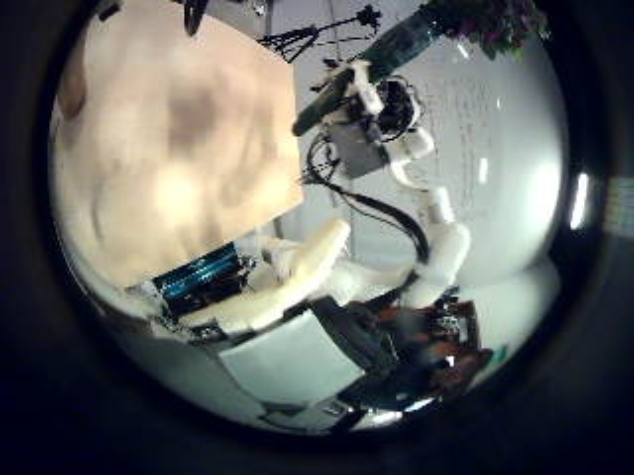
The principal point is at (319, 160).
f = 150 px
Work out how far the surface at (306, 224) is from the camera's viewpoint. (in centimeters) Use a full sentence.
The surface at (306, 224) appears at a camera distance of 137.6 cm.

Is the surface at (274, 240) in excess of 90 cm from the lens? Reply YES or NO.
NO

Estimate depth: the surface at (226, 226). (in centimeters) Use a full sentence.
The distance between the camera and the surface at (226, 226) comes out to 40.1 cm.

